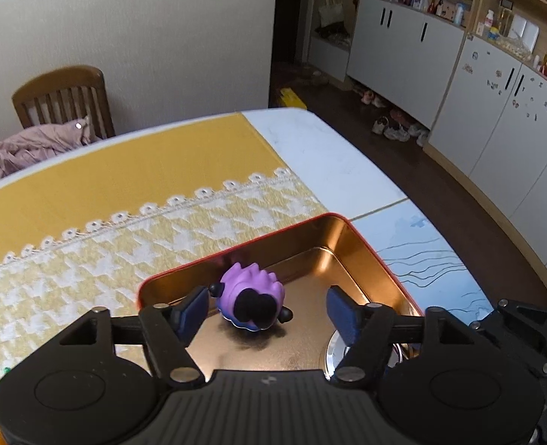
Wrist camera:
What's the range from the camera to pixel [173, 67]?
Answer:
92.3 centimeters.
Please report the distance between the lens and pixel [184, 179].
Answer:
34.6 centimeters.
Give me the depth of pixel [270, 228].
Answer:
30.6 centimeters.
